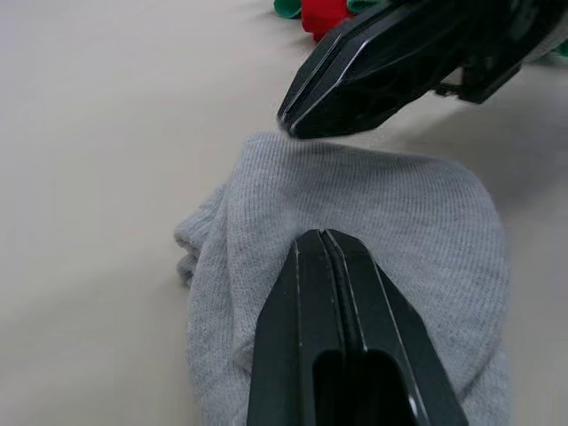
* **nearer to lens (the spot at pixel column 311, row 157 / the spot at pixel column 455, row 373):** the spot at pixel column 455, row 373
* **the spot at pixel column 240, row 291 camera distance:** 0.085 m
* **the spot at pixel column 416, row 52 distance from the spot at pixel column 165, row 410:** 0.114 m
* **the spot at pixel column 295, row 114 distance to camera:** 0.104 m
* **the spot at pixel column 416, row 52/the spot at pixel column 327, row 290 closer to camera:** the spot at pixel column 327, row 290
